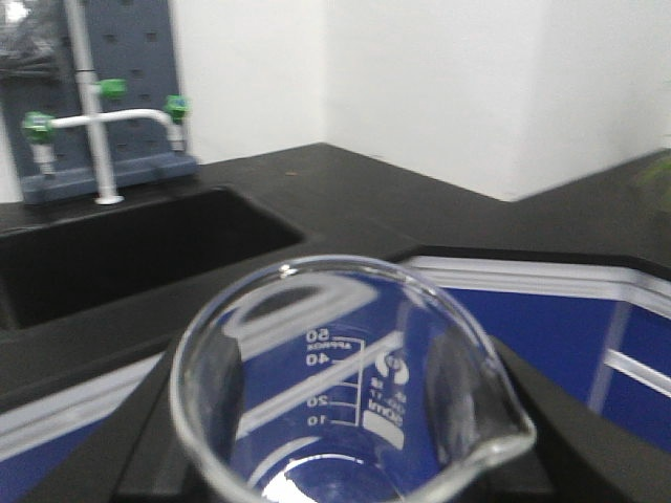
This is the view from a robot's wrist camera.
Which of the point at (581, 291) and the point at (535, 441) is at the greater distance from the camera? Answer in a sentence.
The point at (581, 291) is the farther one.
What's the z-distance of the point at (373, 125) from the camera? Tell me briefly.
Looks like 55.6 inches.
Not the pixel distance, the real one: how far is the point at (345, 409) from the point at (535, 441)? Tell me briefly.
approx 2.1 inches
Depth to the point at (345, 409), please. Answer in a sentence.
I'd say 5.0 inches.
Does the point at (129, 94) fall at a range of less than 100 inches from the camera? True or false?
True.
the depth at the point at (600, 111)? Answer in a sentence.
I'd estimate 46.5 inches.
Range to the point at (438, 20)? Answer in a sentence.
I'd say 44.7 inches.
